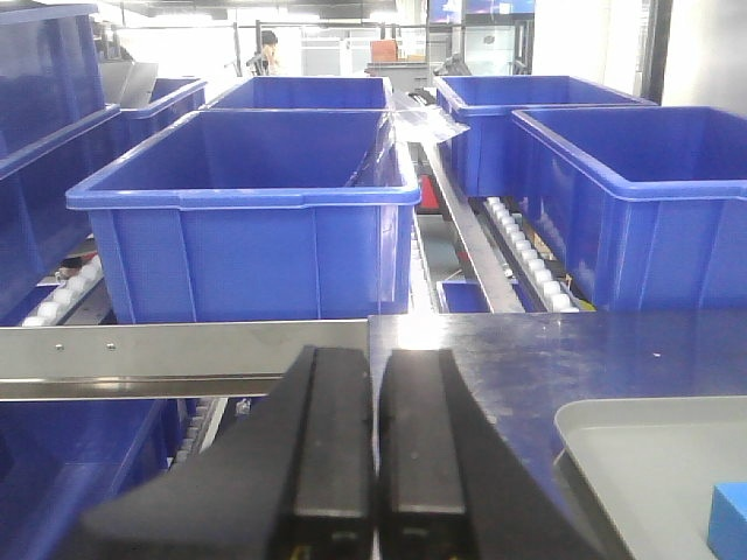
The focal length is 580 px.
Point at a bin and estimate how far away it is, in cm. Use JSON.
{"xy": [239, 215], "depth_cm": 56.5}
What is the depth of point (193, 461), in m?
0.078
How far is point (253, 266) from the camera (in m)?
0.594
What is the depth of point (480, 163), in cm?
100.3
